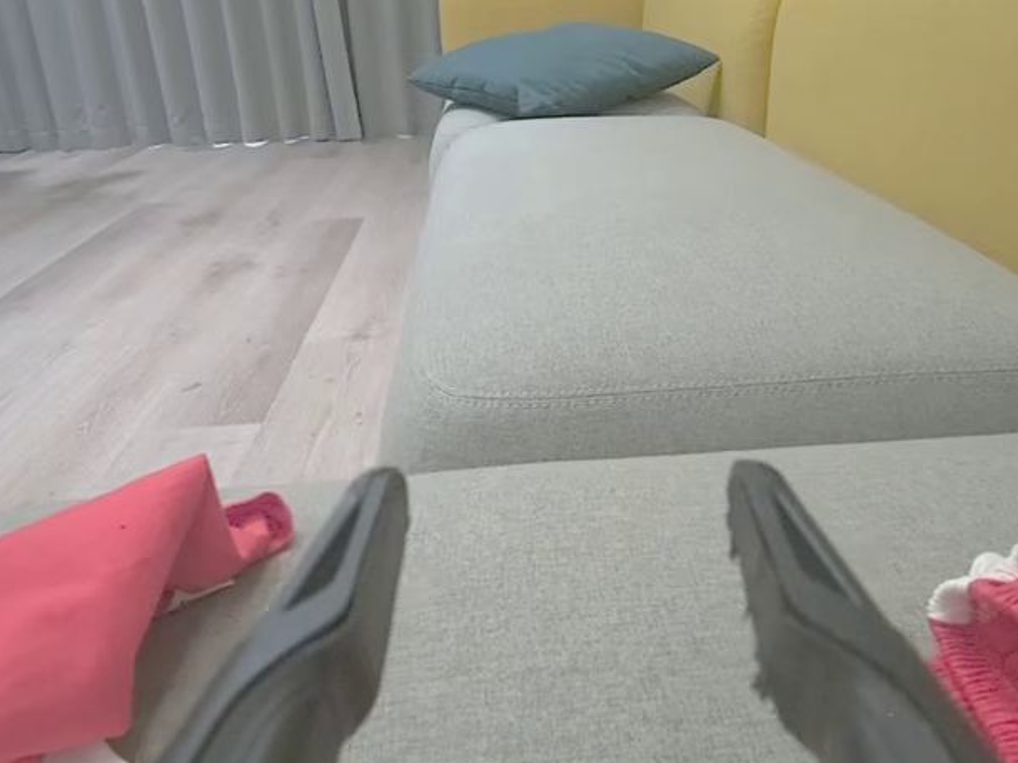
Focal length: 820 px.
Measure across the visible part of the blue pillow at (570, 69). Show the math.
Physical size ≈ 65.3 cm
Edges: (409, 79), (716, 60)
Size in the image = √((716 - 409)² + (79 - 60)²) = 308 px
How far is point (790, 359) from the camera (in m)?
0.57
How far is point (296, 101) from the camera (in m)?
3.42
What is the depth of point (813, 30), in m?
1.28
